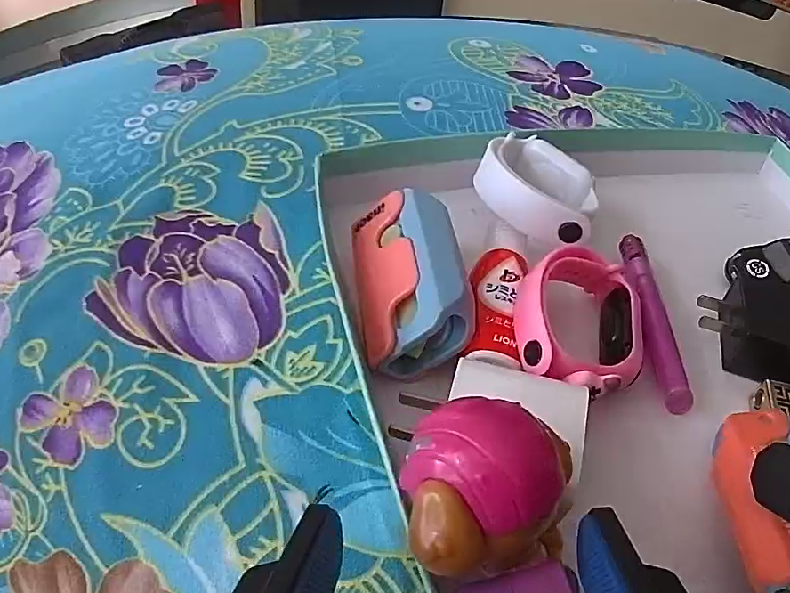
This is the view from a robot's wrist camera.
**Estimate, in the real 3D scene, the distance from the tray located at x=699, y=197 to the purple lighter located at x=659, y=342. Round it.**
Approximately 5 in

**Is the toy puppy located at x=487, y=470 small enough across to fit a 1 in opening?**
Nope

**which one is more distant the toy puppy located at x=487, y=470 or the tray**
The tray

